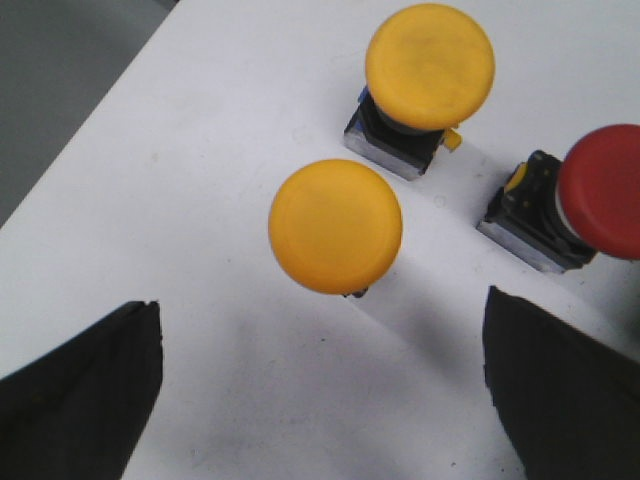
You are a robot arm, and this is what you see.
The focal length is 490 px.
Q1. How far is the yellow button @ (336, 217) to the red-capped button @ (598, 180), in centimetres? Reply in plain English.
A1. The estimated distance from the red-capped button @ (598, 180) to the yellow button @ (336, 217) is 7.3 centimetres.

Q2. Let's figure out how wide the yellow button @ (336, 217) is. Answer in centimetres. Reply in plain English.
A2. Edge to edge, the yellow button @ (336, 217) spans 3.7 centimetres.

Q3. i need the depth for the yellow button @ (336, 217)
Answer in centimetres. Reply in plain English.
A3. The camera sees the yellow button @ (336, 217) at a depth of 13.6 centimetres.

